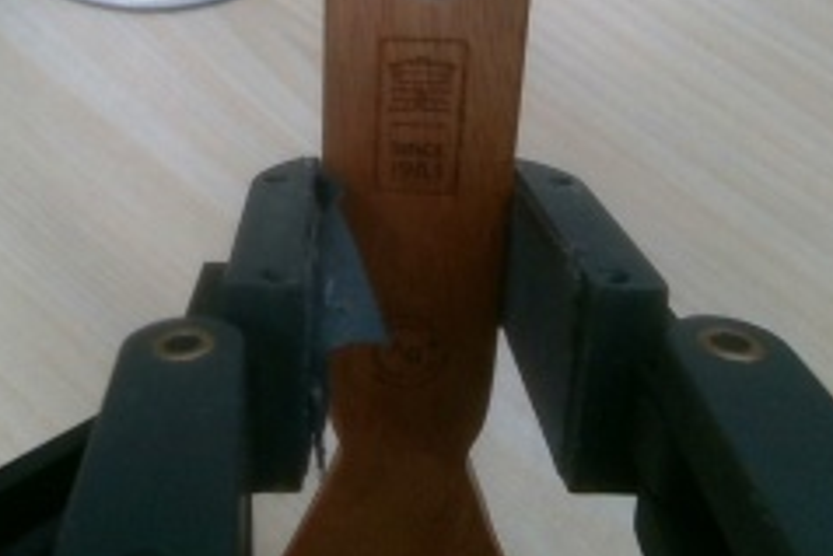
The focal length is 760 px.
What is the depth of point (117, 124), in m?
0.246
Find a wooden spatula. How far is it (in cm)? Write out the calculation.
Position in the image: (425, 54)
Endpoints: (327, 164), (513, 172)
Size in pixels = sqrt((513 - 327)**2 + (172 - 164)**2) = 186 px
Actual size ~ 2.2 cm
Depth = focal length * actual size / size in pixels = 760 * 2.2 / 186 = 9.0 cm
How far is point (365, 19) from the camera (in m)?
0.087
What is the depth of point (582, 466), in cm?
7.6
